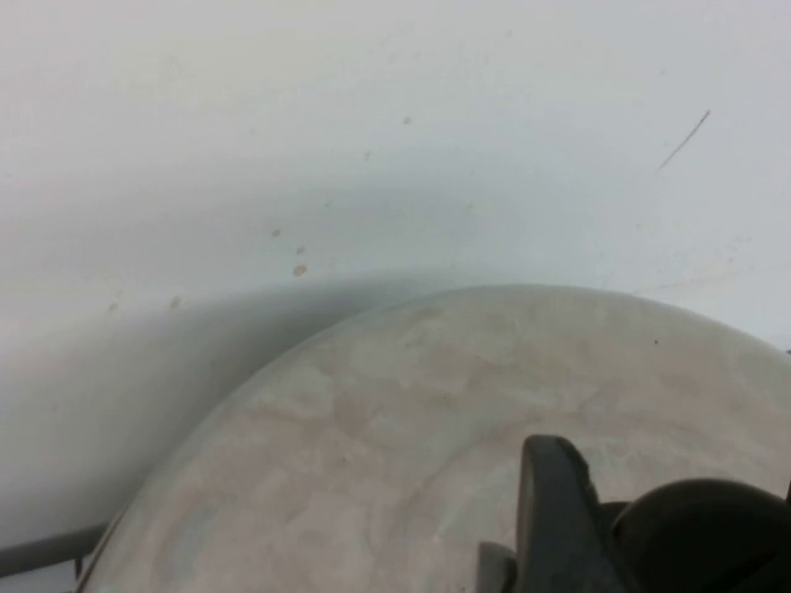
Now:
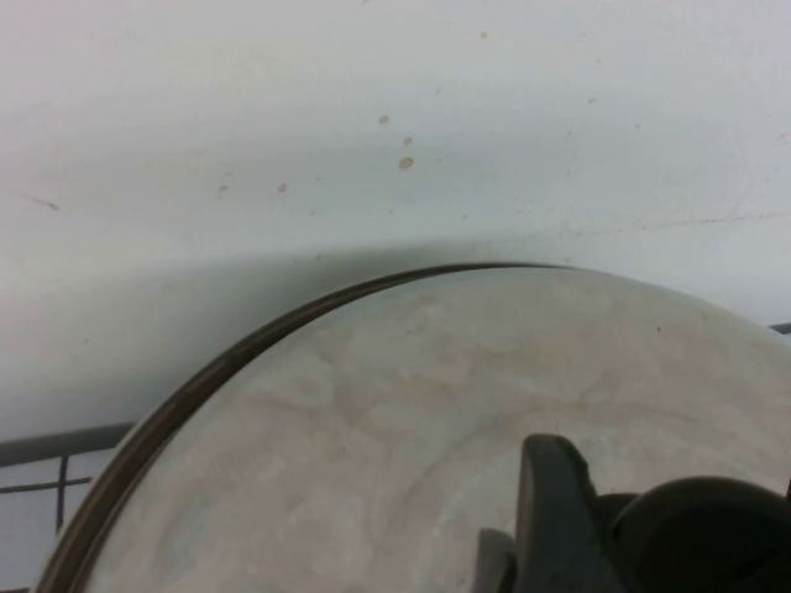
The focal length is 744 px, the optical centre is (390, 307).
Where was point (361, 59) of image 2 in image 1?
[239, 183]
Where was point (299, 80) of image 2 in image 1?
[177, 204]
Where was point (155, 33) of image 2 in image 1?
[24, 169]
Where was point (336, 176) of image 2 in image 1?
[218, 289]
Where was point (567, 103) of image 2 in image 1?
[436, 211]
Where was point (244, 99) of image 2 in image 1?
[119, 224]
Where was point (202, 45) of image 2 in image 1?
[74, 177]
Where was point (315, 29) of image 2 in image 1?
[192, 157]
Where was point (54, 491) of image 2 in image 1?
out of view
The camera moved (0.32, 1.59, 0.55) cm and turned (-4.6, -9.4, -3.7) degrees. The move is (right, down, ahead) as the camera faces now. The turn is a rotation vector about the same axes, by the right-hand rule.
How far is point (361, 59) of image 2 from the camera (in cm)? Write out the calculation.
In image 1: (239, 183)
Lens distortion: small
Without the rotation = (239, 183) rotated by (4.6, 9.4, 3.7) degrees = (372, 118)
Parallax in y = 118 - 59 = 59 px
Pixels from centre = 118 - 307 = -189 px
Depth = (focal length * move down - pixels from centre * move ahead) / parallax = (744 * 1.59 - (-189) * 0.55) / 59 = (1182.96 - (-103.95)) / 59 = 1286.91 / 59 = 21.8 cm
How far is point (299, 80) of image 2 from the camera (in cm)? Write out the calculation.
In image 1: (177, 204)
Lens distortion: small
Without the rotation = (177, 204) rotated by (4.6, 9.4, 3.7) degrees = (311, 137)
Parallax in y = 137 - 80 = 57 px
Pixels from centre = 137 - 307 = -170 px
Depth = (focal length * move down - pixels from centre * move ahead) / parallax = (744 * 1.59 - (-170) * 0.55) / 57 = (1182.96 - (-93.5)) / 57 = 1276.46 / 57 = 22.4 cm
